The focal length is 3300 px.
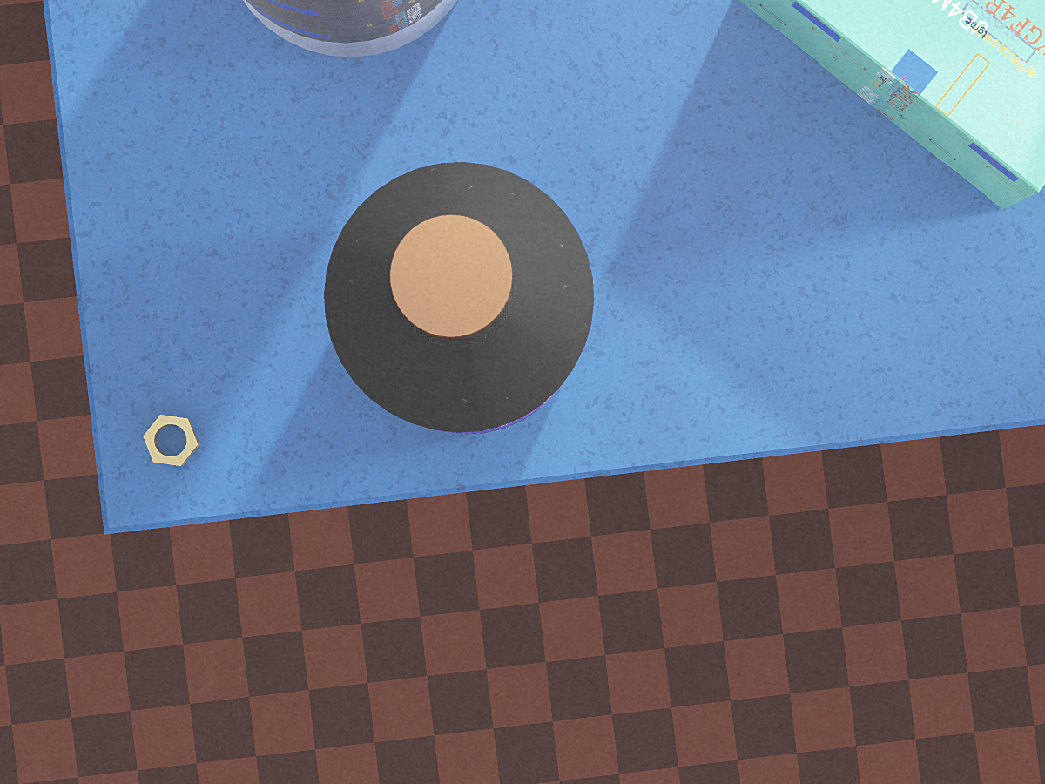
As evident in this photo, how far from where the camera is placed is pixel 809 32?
1.073 m

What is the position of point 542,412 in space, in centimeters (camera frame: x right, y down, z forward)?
(0.7, 0.7, 111.2)

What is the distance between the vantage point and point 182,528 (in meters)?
1.924

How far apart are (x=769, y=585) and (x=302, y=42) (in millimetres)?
889

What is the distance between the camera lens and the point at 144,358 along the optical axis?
3.648 feet

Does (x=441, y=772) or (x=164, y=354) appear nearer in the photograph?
(x=164, y=354)

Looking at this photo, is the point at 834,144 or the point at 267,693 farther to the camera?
the point at 267,693

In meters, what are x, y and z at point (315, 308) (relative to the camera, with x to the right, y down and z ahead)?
(-0.070, -0.028, 1.112)

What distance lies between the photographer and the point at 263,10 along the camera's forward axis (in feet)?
3.443

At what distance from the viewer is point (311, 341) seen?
1.112 m

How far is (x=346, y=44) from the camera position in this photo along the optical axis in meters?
1.079

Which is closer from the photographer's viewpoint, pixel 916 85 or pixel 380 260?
pixel 380 260

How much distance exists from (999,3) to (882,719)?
942 mm

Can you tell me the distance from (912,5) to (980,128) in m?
0.044

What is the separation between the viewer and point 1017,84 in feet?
3.400

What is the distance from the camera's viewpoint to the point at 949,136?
3.477 ft

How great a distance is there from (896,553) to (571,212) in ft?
2.790
